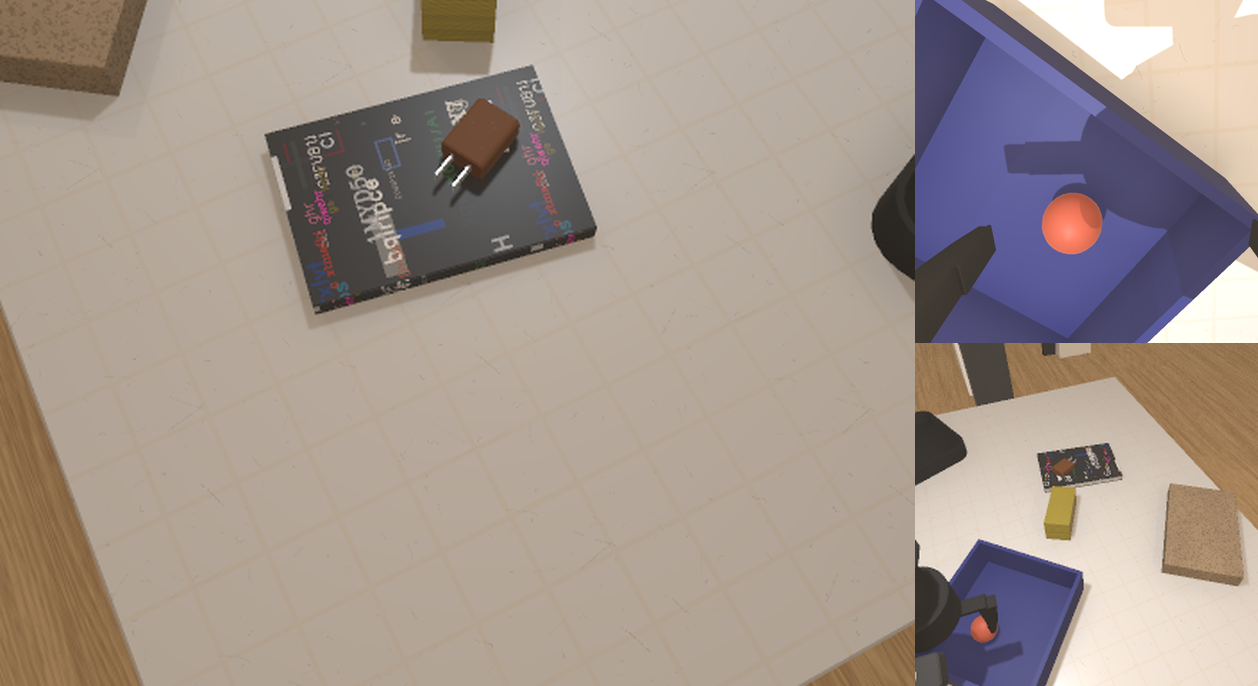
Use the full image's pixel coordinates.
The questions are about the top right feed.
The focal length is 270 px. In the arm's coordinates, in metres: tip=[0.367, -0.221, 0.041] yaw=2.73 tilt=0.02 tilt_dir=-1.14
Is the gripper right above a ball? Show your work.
Ball: pixel (1072, 223)
Where the gripper would land: (1122, 165)
Offset right in the image ≈ -0.031 m
Offset up in the image ≈ -0.022 m
Image right, in the arm's axes = (cos(yaw), sin(yaw)) = (cos(2.73), sin(2.73)) = (-0.916, 0.400)
Image up, in the arm's axes = (-sin(yaw), cos(yaw)) = (-0.400, -0.916)
Move = offset right · image right + offset up · image up = -0.031 · (-0.916, 0.400) + (-0.022) · (-0.400, -0.916) = (0.037, 0.008) m
Goal = tip + move = (0.367, -0.221) + (0.037, 0.008) = (0.404, -0.213) m
Length of the move = √(0.037² + 0.008²) = 0.038 m
Lined up (within 0.02 m)? 0.038 ≥ 0.02, so no
